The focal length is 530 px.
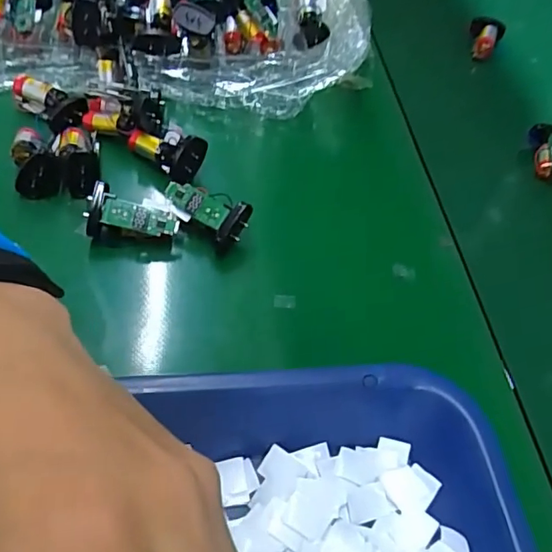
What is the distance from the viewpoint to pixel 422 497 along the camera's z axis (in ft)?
0.799

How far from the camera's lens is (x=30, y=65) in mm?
414

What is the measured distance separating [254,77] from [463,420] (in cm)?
28.8

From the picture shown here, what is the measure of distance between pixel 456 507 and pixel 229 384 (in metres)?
0.115

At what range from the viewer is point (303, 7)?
439mm

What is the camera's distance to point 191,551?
0.108 metres

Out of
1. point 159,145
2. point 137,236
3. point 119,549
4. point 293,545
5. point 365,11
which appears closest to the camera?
point 119,549

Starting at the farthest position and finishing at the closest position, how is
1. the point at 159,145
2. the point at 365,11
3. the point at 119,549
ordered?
1. the point at 365,11
2. the point at 159,145
3. the point at 119,549

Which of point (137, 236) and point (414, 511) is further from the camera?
point (137, 236)

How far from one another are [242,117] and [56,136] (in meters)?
0.141

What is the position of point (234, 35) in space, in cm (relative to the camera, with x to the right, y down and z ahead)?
(-3.5, -20.1, 44.1)

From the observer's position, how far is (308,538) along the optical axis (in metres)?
0.227

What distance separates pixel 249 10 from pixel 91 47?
0.130 meters

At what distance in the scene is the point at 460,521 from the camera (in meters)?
0.233

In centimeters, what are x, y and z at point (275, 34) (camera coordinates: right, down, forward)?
(0.0, -20.3, 44.2)

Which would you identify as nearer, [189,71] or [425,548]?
[425,548]

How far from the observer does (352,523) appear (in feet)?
0.771

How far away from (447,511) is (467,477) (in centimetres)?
1.8

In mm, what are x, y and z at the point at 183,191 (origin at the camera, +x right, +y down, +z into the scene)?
(-56, -51, 319)

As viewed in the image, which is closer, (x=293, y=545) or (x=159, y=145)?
(x=293, y=545)

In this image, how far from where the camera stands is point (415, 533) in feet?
0.774

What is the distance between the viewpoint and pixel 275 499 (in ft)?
0.775

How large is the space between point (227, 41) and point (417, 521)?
1.273ft
